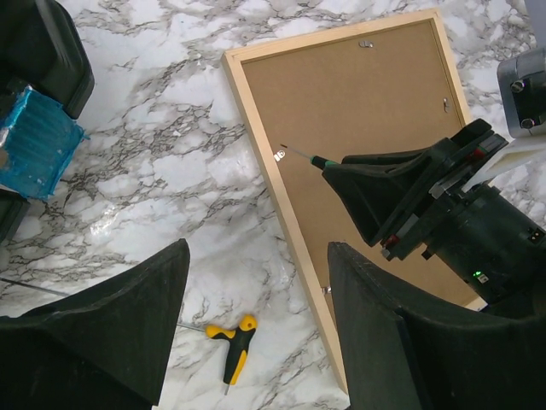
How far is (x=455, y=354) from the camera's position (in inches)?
2.00

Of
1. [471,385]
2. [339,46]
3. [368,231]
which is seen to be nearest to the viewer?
[471,385]

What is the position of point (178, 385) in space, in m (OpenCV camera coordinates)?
(-0.106, 0.193, 0.362)

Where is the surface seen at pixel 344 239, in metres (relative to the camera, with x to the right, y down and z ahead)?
(0.088, 0.039, 0.426)

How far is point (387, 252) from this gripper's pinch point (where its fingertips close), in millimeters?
135

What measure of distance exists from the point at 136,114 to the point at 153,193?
0.285 ft

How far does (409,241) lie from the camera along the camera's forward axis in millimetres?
227

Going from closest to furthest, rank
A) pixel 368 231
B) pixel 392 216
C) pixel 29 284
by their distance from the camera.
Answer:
pixel 392 216 → pixel 368 231 → pixel 29 284

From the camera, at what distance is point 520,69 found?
0.506 ft

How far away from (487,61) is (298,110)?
0.364m

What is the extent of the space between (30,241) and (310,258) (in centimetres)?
29.1

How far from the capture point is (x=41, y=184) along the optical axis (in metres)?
0.244

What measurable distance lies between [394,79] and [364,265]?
1.385 feet

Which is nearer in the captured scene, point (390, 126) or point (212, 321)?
point (212, 321)

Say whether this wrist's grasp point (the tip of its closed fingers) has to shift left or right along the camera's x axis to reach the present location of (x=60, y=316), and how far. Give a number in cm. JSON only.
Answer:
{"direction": "left", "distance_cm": 3.8}

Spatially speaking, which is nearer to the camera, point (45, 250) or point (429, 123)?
point (45, 250)

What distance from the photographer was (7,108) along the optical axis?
196 millimetres

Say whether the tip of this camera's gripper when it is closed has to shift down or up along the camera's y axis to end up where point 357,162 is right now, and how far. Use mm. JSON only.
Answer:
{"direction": "up", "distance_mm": 59}

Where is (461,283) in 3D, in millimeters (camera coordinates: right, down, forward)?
(275, 109, 490)

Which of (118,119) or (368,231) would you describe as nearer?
(368,231)

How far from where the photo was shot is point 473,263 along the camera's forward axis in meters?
0.205

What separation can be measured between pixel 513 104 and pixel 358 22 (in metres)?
0.360

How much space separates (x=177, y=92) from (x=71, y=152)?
0.144 metres

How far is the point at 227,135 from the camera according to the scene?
38.9cm

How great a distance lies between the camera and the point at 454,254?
213mm

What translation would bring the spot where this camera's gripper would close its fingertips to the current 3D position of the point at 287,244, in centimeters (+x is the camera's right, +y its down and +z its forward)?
(2.2, 2.5, 26.0)

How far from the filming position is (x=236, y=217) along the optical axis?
39.0 cm
